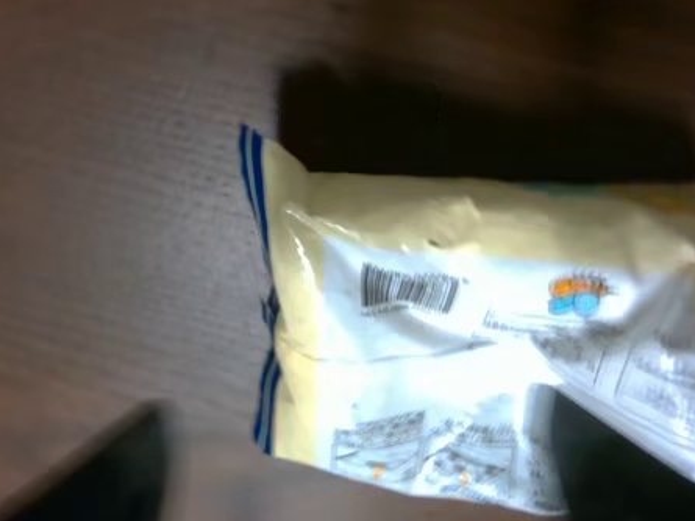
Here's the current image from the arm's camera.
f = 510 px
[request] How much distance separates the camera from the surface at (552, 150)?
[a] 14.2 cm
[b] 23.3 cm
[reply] [a] 14.2 cm
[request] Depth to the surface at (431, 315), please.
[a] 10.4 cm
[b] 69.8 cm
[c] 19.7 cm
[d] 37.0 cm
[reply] [a] 10.4 cm
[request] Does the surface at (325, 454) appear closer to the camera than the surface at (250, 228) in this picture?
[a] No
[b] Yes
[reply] [b] Yes
